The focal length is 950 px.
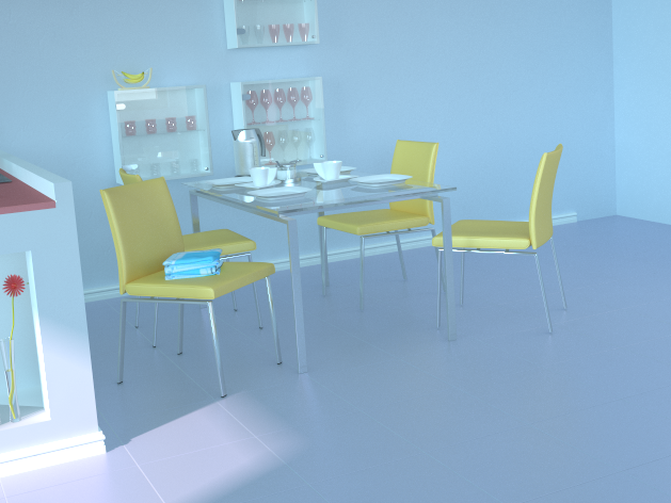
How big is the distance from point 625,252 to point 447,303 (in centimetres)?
177

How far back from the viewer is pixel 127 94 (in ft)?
14.7

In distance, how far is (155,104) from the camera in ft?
14.9

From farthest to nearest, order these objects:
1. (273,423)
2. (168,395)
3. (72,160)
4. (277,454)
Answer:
(72,160)
(168,395)
(273,423)
(277,454)

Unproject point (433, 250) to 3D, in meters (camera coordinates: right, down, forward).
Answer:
(0.56, 0.00, 5.36)

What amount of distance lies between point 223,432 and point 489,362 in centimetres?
101

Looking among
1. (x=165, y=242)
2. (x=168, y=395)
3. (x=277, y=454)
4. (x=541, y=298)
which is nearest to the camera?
(x=277, y=454)

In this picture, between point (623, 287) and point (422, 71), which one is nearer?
point (623, 287)

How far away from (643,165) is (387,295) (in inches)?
89.8

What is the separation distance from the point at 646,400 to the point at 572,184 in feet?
10.4

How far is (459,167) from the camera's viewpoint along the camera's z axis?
5529 mm

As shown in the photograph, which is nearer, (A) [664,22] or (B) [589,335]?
(B) [589,335]

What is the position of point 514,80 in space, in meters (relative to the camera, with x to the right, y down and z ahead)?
(1.08, -1.03, 5.61)

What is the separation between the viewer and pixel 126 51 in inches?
181

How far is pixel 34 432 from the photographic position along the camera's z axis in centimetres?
272

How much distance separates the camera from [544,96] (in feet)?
18.8

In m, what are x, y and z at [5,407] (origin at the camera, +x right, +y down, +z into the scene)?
(-0.98, 0.46, 2.86)

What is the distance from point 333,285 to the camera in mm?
4700

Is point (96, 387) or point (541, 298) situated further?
point (541, 298)

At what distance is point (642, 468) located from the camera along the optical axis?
2.45 metres

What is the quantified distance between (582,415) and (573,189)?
10.8ft

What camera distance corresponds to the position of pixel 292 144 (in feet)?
16.0

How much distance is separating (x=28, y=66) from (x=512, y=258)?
2.62 meters
